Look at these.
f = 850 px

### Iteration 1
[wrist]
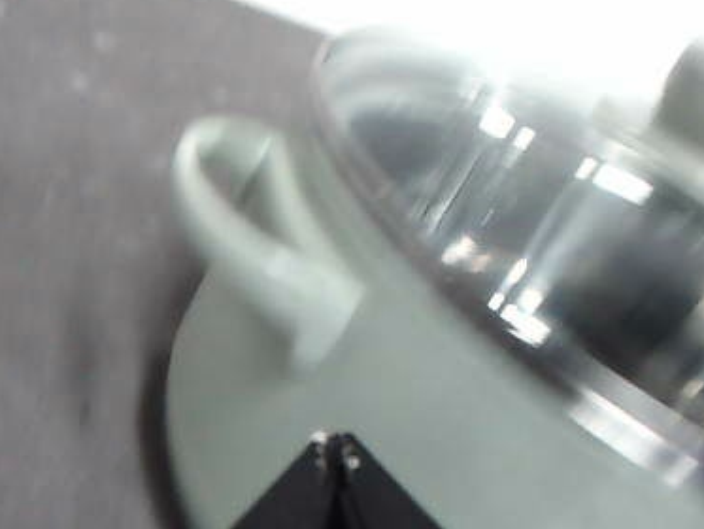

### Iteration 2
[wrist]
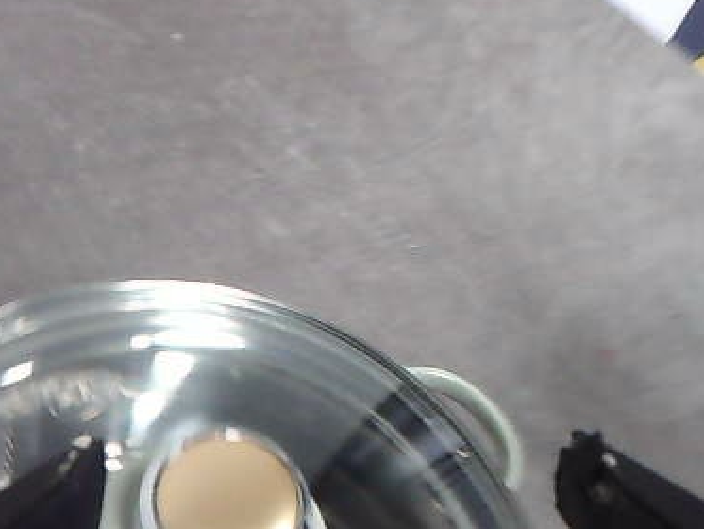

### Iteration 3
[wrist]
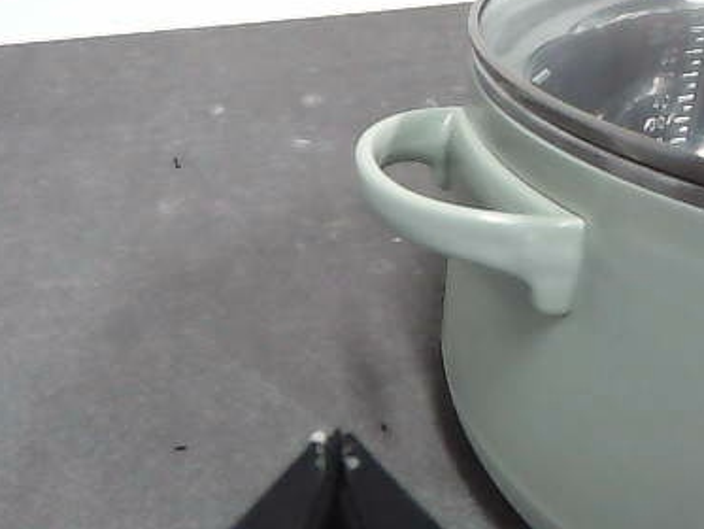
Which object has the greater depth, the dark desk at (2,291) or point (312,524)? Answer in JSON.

{"estimate": "dark desk at (2,291)"}

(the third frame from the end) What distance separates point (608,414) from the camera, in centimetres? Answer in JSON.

{"estimate_cm": 17.2}

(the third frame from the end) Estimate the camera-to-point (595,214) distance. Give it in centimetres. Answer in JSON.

{"estimate_cm": 36.5}

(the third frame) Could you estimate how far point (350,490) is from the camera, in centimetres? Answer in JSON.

{"estimate_cm": 10.8}

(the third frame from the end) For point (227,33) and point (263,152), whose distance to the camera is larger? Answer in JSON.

{"estimate": "point (227,33)"}

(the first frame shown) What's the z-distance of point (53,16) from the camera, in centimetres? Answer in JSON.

{"estimate_cm": 56.2}

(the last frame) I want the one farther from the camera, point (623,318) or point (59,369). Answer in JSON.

{"estimate": "point (59,369)"}

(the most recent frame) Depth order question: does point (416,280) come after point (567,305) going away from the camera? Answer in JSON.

{"estimate": true}

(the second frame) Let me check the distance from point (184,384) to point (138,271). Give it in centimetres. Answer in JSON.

{"estimate_cm": 19.4}

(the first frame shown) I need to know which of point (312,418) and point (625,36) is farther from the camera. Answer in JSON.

{"estimate": "point (625,36)"}

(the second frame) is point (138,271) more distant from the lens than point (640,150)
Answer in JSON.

{"estimate": false}

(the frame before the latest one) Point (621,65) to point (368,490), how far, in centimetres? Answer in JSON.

{"estimate_cm": 68.6}

